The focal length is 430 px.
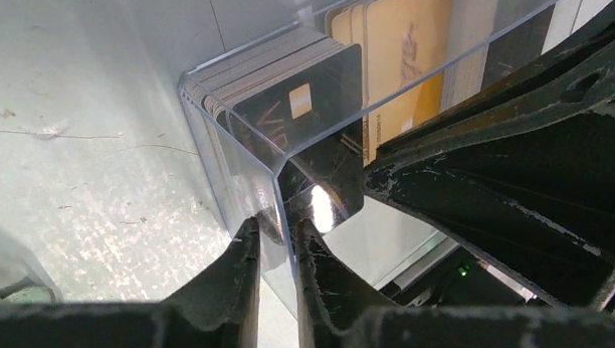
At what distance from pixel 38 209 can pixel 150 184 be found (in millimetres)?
39

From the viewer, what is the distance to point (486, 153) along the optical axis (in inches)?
5.12

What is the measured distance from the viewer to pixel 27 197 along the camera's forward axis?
0.13 metres

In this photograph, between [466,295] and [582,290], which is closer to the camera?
[582,290]

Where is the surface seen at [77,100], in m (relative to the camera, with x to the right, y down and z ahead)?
(-0.071, -0.023, 0.129)

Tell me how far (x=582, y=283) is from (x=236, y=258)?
0.319 feet

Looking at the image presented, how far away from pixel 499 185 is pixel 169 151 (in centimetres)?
11.4

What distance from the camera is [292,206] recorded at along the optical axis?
0.17 metres

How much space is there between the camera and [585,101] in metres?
0.10

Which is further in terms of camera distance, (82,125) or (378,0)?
(378,0)

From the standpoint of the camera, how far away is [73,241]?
0.15m

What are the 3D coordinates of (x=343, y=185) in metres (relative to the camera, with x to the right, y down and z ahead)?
(0.014, 0.004, 0.170)

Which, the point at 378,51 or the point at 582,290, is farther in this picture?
the point at 378,51

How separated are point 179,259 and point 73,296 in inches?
1.77

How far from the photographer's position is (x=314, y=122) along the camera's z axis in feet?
0.46

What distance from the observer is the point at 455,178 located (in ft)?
0.46

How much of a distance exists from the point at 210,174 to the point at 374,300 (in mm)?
112

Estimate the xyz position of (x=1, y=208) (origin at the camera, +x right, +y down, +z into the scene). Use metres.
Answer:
(-0.097, 0.011, 0.130)

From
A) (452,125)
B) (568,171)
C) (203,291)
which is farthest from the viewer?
(452,125)

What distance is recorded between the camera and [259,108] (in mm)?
134

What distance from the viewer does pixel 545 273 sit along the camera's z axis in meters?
0.13

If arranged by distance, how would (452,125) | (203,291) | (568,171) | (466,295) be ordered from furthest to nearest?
(466,295) → (452,125) → (568,171) → (203,291)

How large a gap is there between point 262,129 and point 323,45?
4.4 centimetres
